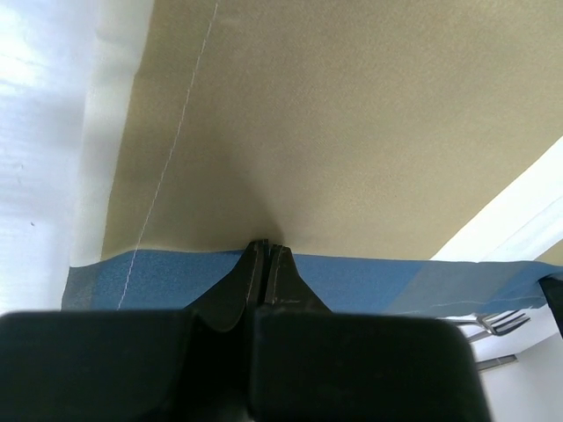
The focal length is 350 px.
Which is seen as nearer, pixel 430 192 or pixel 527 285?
pixel 430 192

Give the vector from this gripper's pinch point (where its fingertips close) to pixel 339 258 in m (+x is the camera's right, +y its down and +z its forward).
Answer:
(0.035, 0.006, 0.025)

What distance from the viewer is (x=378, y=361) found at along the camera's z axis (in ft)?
0.101

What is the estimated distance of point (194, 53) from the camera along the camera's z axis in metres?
0.084

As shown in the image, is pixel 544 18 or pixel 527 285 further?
pixel 527 285

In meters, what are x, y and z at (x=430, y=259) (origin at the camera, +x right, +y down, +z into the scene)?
(0.091, 0.028, 0.211)

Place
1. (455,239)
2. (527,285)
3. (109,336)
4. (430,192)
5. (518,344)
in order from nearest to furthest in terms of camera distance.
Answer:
(109,336), (430,192), (455,239), (527,285), (518,344)

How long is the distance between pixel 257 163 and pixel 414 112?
0.058 metres

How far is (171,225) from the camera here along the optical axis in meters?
0.123

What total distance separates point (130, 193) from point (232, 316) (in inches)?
2.22

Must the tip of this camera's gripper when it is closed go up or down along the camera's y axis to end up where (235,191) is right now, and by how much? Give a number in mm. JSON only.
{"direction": "up", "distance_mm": 25}

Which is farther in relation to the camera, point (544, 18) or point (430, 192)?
point (430, 192)

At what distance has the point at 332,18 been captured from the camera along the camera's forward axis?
0.089m

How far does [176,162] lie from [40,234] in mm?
48

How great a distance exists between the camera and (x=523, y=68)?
12.1cm

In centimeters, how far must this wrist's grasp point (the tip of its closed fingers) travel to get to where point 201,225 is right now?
3.4

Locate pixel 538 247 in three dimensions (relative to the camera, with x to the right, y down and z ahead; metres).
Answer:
(0.193, 0.025, 0.257)

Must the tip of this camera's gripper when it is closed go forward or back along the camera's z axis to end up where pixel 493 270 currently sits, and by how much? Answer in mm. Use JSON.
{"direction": "forward", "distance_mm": 110}

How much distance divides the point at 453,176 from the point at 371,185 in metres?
0.043

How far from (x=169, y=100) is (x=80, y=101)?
0.068 feet

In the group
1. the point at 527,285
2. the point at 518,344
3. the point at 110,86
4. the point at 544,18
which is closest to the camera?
the point at 110,86

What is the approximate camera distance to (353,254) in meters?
0.176

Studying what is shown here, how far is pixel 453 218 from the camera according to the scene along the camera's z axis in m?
0.183

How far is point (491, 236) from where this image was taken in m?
0.215

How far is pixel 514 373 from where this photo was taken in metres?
0.769

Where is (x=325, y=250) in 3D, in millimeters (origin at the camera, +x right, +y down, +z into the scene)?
(21, 17, 165)

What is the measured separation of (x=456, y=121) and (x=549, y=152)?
0.072m
